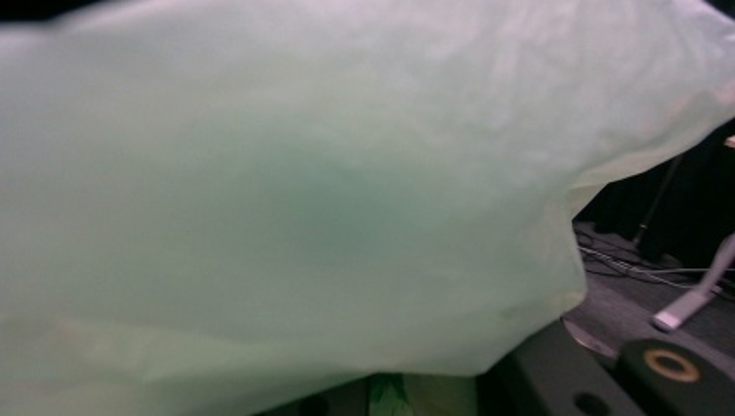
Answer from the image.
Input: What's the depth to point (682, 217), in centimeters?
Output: Around 174.0 centimeters.
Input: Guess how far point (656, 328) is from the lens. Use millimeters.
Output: Around 1455 millimeters.
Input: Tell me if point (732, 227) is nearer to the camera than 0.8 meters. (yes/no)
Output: No.
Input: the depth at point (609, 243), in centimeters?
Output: Around 194.9 centimeters.
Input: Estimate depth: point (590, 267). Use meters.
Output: Around 1.759 meters.
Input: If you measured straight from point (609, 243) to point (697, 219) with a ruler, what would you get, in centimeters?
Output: Around 37.3 centimeters.
